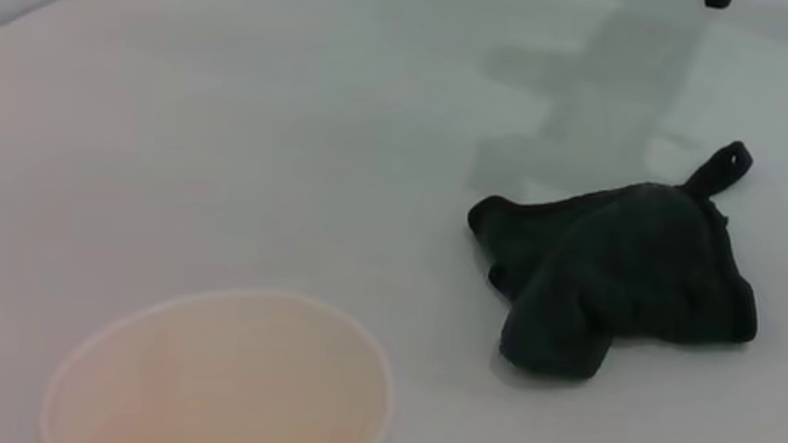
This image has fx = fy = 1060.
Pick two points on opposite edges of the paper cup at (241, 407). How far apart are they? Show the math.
Real size ≈ 7.0 cm
Edges: (44, 407), (391, 407)
Size in the image = 391 - 44 = 347 px
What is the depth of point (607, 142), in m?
0.514
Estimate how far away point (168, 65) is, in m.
0.550
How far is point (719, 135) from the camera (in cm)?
53.1
